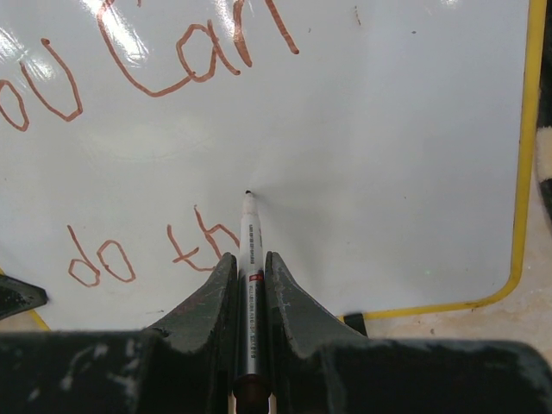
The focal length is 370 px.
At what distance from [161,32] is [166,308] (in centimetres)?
18.7

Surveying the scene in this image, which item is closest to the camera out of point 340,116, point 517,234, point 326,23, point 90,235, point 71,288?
point 326,23

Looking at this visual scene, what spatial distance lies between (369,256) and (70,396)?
0.21 metres

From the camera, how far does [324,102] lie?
18.3 centimetres

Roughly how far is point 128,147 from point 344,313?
175 mm

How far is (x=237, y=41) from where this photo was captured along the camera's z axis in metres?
0.17

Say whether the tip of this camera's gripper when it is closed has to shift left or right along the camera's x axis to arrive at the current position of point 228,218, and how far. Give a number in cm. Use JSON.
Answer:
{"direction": "left", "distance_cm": 2.0}

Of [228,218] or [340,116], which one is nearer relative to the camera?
[340,116]

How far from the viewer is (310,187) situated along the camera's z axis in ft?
0.69

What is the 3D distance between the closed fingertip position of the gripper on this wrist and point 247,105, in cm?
8.2

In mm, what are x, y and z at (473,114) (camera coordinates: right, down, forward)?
(94, -44, 179)

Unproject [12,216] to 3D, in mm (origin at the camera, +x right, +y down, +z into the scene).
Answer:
(-174, 6, 239)

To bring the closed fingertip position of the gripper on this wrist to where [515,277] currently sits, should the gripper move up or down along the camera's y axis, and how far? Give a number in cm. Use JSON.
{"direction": "down", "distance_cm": 2.1}

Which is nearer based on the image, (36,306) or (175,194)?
(175,194)

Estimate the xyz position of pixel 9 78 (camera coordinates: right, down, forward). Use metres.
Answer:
(-0.140, -0.067, 0.190)

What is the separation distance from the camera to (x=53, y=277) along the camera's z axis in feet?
0.88

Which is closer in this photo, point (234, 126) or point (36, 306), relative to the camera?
point (234, 126)

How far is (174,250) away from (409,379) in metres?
0.23

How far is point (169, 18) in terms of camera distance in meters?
0.17

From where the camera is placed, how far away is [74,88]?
190mm

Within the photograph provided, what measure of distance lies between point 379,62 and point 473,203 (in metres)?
0.10

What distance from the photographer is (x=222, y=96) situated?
0.19 m

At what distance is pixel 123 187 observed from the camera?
22.0 cm

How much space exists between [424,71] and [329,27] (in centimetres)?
4.8

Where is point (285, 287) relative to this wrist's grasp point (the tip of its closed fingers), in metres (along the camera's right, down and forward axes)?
(0.011, 0.002, -0.042)

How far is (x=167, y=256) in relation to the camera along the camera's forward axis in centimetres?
24.6

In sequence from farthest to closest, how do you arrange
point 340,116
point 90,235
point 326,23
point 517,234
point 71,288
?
point 71,288, point 90,235, point 517,234, point 340,116, point 326,23
